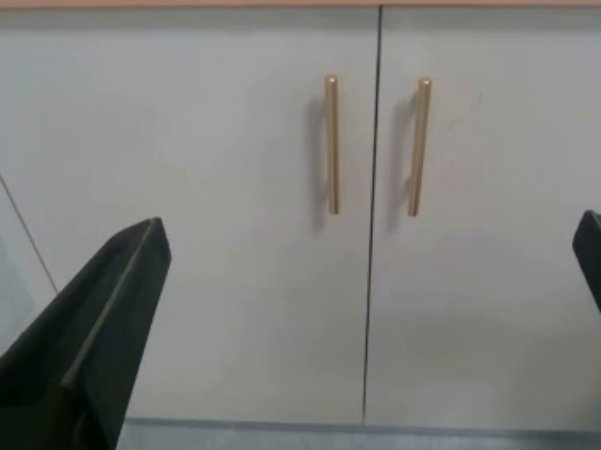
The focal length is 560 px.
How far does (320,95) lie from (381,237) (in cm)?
18.4

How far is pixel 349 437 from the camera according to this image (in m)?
0.961

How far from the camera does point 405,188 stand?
0.577 m

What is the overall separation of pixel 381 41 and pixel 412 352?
438 millimetres

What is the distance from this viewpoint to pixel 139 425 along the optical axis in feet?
3.298

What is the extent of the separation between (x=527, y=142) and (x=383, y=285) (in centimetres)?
24.2

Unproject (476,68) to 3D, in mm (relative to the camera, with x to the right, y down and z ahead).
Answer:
(158, -140, 488)

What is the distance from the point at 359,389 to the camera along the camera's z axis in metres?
0.811

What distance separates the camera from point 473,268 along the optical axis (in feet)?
2.091

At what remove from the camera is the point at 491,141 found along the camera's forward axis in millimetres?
532

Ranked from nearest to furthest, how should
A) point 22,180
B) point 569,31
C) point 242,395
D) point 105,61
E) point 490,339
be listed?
point 569,31 < point 105,61 < point 22,180 < point 490,339 < point 242,395

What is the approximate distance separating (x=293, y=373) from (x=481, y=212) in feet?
1.229

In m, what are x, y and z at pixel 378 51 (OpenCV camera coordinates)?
(0.070, -0.153, 0.490)

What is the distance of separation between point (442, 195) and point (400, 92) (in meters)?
0.128

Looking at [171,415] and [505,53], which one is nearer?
[505,53]

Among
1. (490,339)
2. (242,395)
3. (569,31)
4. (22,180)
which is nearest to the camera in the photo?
(569,31)

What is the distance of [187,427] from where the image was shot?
99.9 centimetres

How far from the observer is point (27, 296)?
72.5 cm

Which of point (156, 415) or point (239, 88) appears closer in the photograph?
point (239, 88)

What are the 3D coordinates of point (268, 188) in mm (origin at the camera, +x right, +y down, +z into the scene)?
(-33, -37, 592)

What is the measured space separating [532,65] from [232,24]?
26.6 cm

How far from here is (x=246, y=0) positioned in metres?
0.466

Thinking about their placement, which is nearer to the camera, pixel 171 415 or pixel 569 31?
pixel 569 31
